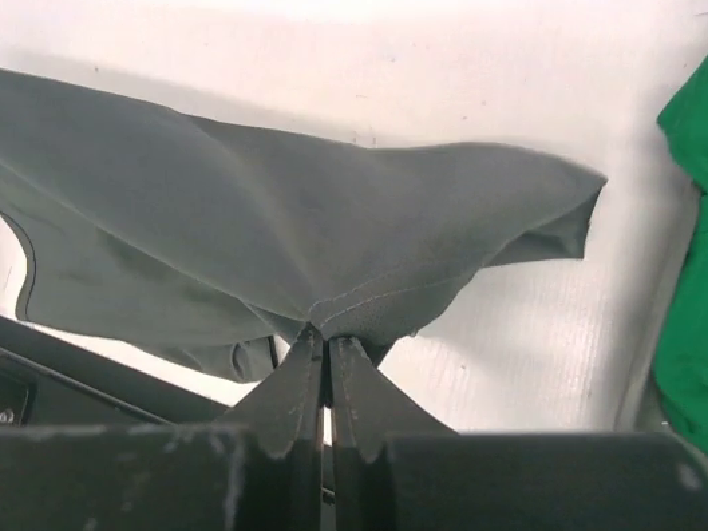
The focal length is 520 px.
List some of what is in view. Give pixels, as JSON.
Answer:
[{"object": "stitched hem", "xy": [343, 301]}]

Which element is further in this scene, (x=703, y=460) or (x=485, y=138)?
(x=485, y=138)

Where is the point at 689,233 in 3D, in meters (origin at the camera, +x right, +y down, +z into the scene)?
(0.172, -0.016, 0.273)

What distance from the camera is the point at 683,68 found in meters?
0.35

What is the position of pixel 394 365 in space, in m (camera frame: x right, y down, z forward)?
(0.028, 0.073, 0.380)

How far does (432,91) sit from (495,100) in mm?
48

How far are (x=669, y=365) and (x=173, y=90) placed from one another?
45.5 cm

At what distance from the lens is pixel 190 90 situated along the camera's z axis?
0.48 meters

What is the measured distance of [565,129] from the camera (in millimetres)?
365

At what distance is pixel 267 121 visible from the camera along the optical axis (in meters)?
0.45

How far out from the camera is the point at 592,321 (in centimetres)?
34.4

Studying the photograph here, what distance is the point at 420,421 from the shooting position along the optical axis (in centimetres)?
7.9

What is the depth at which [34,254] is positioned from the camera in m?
0.49

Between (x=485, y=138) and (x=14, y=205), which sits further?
(x=14, y=205)

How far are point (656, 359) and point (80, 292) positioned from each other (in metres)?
0.46

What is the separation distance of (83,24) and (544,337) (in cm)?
54.2

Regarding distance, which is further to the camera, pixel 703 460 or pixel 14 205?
pixel 14 205

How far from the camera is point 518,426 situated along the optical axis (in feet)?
1.15
